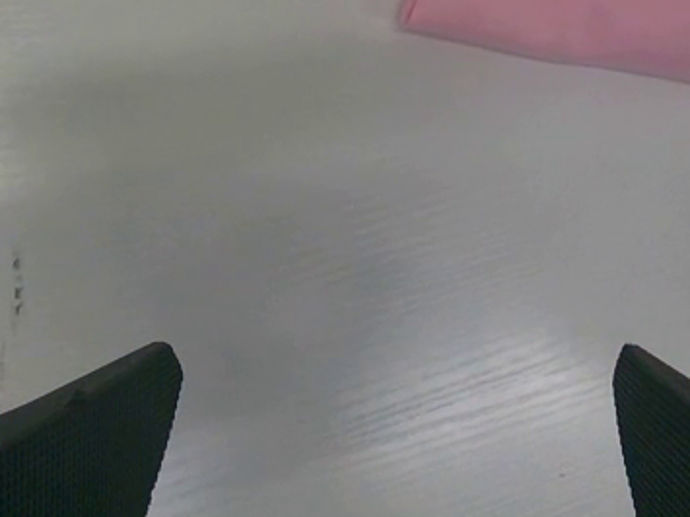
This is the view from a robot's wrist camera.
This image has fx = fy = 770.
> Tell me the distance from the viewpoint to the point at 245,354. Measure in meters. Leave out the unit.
0.267
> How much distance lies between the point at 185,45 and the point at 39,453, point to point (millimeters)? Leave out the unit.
175
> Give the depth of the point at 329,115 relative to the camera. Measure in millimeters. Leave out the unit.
267
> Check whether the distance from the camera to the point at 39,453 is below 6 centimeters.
No.
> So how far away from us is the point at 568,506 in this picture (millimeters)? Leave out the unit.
325
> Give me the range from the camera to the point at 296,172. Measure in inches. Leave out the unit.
10.5
